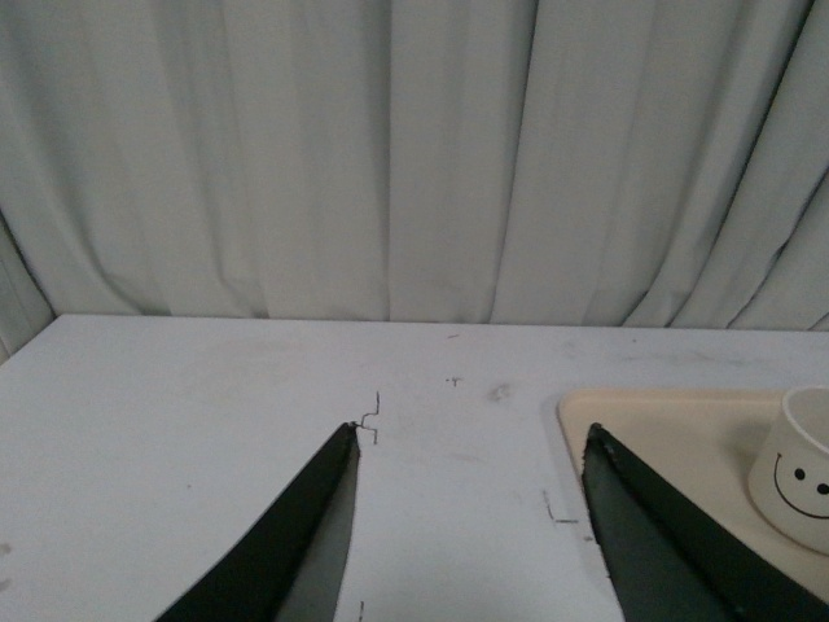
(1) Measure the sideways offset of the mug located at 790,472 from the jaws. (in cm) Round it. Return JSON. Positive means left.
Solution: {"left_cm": -25}
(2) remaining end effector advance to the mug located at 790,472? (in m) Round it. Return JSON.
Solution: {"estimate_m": 0.18}
